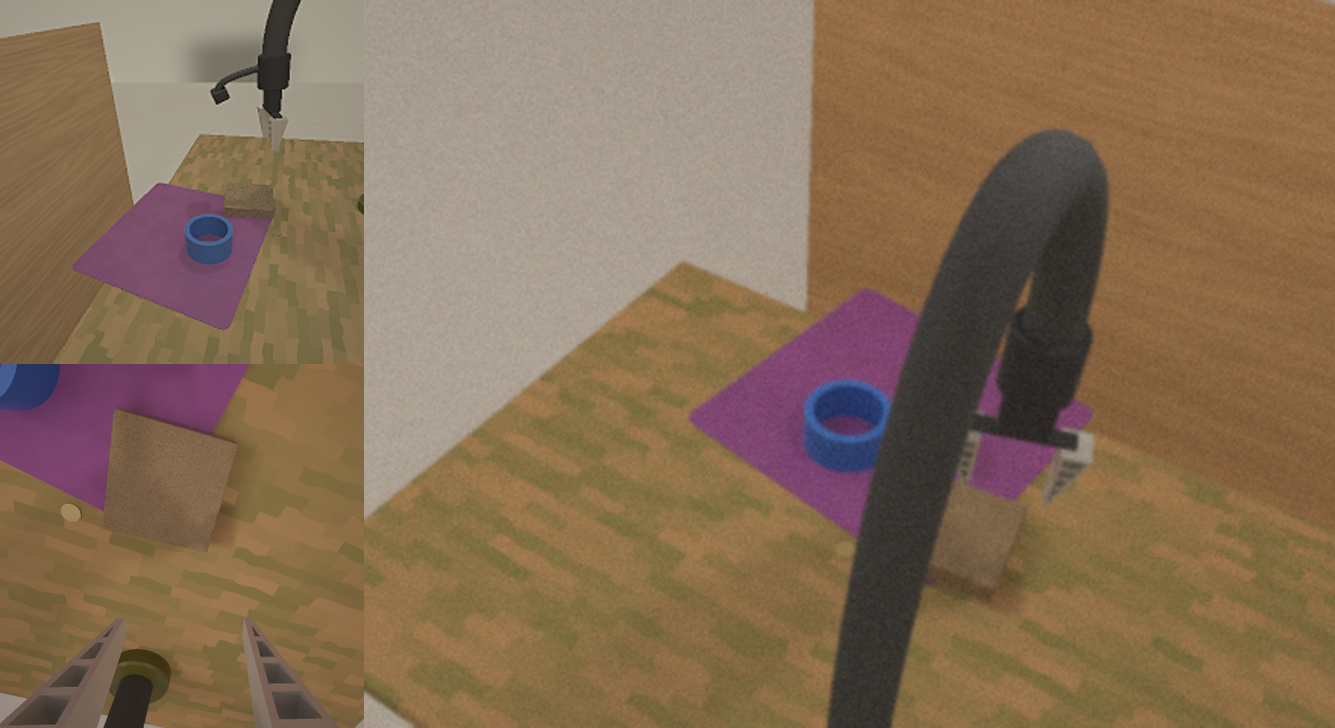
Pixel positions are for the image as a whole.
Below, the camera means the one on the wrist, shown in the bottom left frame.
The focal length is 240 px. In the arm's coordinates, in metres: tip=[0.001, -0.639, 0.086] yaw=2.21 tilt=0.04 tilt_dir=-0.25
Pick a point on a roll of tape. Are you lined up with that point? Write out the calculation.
Roll of tape: at (16, 375)
Going straight down, the gripper lands at: (198, 537)
Error right in the image ≈ -0.127 m
Error up in the image ≈ 0.133 m
Image right, in the arm's axes = (cos(yaw), sin(yaw)) = (cos(2.21), sin(2.21)) = (-0.597, 0.803)
Image up, in the arm's axes = (-sin(yaw), cos(yaw)) = (-0.803, -0.597)
Move = error right · image right + error up · image up = -0.127 · (-0.597, 0.803) + 0.133 · (-0.803, -0.597) = (-0.031, -0.181) m
Goal = tip + move = (0.001, -0.639) + (-0.031, -0.181) = (-0.030, -0.820) m
Length of the move = √((-0.031)² + (-0.181)²) = 0.184 m
Lined up (within 0.02 m)? 0.184 ≥ 0.02, so no
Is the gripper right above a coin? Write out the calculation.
Coin: at (70, 512)
Going straight down, the gripper lands at: (198, 537)
Error right in the image ≈ -0.138 m
Error up in the image ≈ 0.014 m
Image right, in the arm's axes = (cos(yaw), sin(yaw)) = (cos(2.21), sin(2.21)) = (-0.597, 0.803)
Image up, in the arm's axes = (-sin(yaw), cos(yaw)) = (-0.803, -0.597)
Move = error right · image right + error up · image up = -0.138 · (-0.597, 0.803) + 0.014 · (-0.803, -0.597) = (0.071, -0.119) m
Goal = tip + move = (0.001, -0.639) + (0.071, -0.119) = (0.072, -0.758) m
Length of the move = √(0.071² + (-0.119)²) = 0.139 m
Lined up (within 0.02 m)? 0.139 ≥ 0.02, so no
